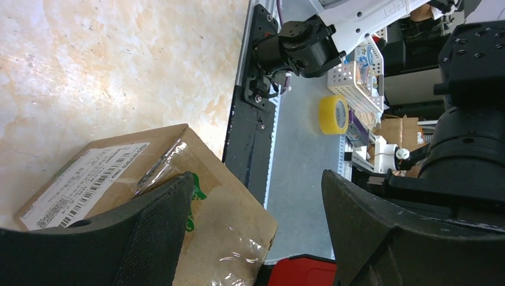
fingertip distance (the white barcode label at pixel x=64, y=205) - 13.8 cm.
the box at pixel x=125, y=164 distance along gripper axis - 1.4 cm.
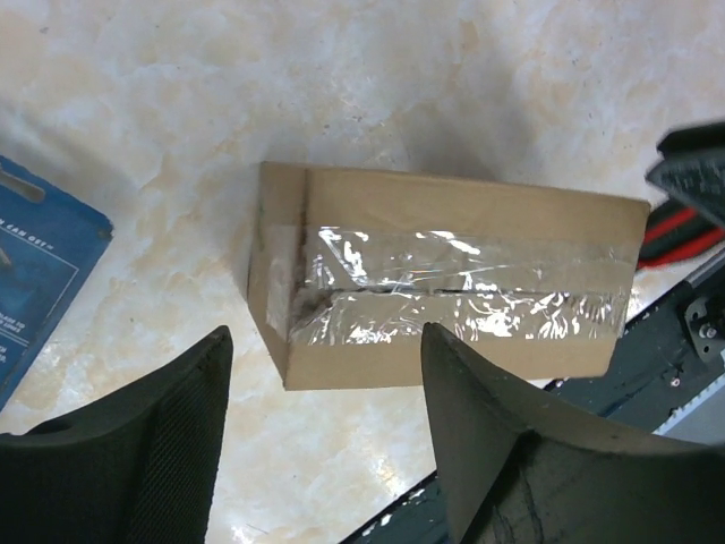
fingertip distance (the box at pixel x=390, y=249) - 6.5 cm.
